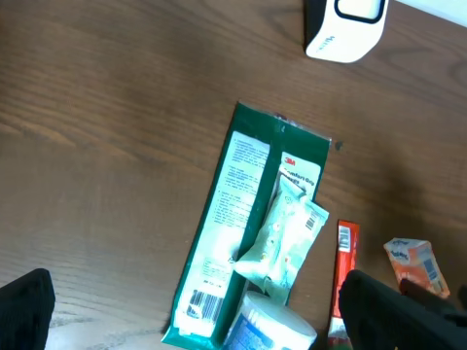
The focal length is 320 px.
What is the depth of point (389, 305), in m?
0.073
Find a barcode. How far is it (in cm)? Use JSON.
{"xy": [205, 302], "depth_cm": 36.0}
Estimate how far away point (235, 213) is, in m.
0.381
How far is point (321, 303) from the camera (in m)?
0.405
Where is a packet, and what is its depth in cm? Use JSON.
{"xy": [270, 262], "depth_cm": 35.2}
